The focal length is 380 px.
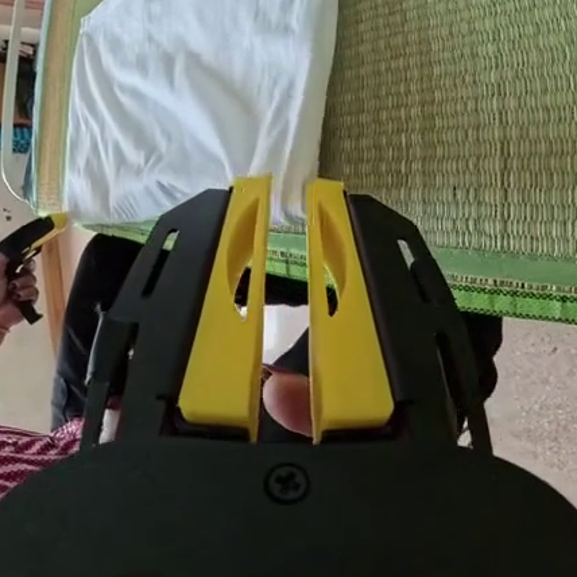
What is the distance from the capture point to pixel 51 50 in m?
0.782

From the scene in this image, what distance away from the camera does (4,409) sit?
2.987 meters

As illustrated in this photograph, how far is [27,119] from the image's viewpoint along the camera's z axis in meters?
2.049

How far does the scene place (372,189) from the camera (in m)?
0.229

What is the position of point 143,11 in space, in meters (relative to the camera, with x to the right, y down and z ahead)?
(-0.203, -0.362, 0.394)

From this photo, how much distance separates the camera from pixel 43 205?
0.874 meters

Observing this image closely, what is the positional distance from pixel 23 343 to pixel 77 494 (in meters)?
3.862

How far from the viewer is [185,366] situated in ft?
0.234

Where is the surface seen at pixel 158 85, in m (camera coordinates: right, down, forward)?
(-0.156, -0.230, 0.381)

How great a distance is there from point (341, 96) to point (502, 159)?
0.118 meters

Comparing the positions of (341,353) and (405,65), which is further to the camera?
(405,65)

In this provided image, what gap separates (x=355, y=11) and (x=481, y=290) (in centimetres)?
20.0

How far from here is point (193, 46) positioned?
326 mm

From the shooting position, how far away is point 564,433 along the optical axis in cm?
69.5

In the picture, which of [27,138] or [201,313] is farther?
[27,138]

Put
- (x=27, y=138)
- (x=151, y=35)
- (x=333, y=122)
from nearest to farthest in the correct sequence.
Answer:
(x=333, y=122)
(x=151, y=35)
(x=27, y=138)

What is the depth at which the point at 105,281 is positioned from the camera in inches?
21.78

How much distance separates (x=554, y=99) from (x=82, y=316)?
636 mm

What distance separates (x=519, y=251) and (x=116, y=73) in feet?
1.807

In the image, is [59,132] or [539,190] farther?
[59,132]

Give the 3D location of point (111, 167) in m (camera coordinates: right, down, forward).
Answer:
(-0.251, -0.159, 0.477)

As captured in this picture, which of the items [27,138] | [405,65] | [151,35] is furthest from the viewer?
[27,138]

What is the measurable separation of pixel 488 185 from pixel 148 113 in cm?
38.5
